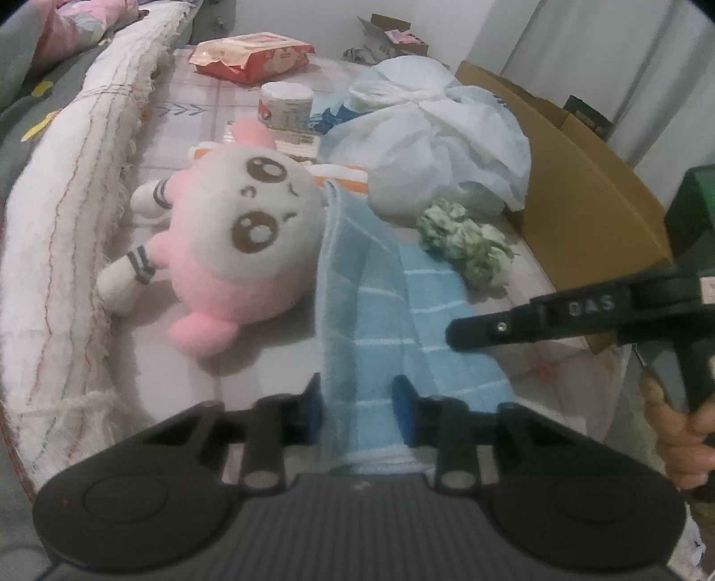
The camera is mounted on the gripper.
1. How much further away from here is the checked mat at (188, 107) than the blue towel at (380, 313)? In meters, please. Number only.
0.126
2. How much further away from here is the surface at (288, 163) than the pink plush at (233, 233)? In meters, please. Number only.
0.023
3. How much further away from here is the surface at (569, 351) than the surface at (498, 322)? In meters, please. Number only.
0.088
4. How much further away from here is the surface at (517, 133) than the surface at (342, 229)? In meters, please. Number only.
0.093
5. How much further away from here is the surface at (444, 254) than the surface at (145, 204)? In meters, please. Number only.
0.077
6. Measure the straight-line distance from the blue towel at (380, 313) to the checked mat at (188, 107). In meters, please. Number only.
0.331
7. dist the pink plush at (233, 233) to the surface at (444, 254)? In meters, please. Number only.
0.157
